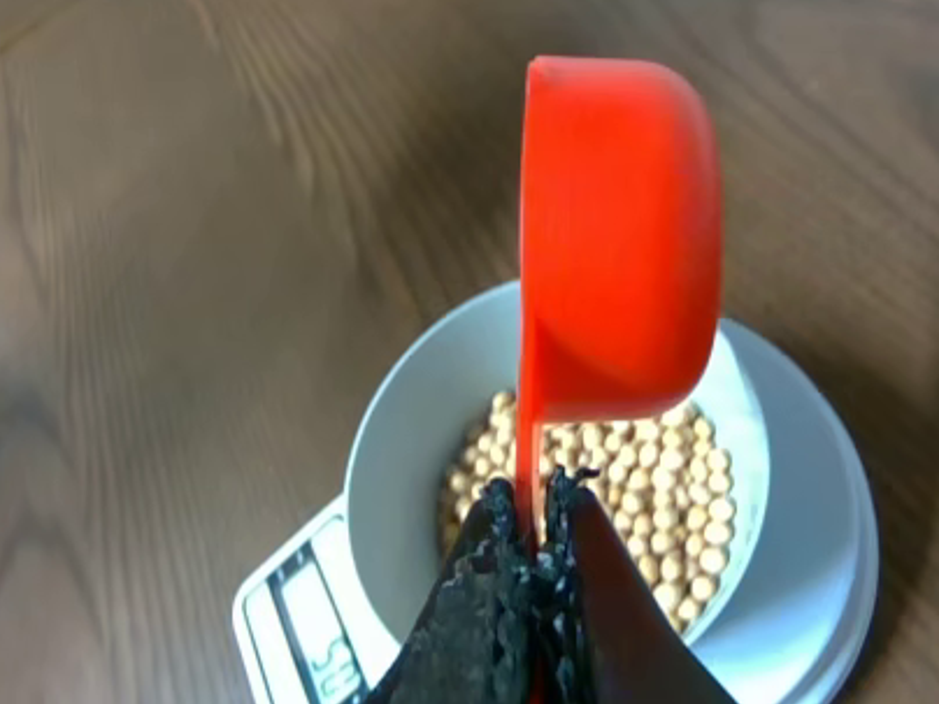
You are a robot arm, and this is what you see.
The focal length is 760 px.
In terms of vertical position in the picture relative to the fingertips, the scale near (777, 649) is further down.
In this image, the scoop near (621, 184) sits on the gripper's right.
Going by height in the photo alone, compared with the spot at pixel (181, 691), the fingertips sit higher.
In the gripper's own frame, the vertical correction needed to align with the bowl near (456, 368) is 6 cm down.
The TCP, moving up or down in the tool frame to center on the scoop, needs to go 4 cm up.
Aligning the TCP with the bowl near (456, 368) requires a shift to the left.
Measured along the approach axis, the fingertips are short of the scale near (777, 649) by 7 cm.
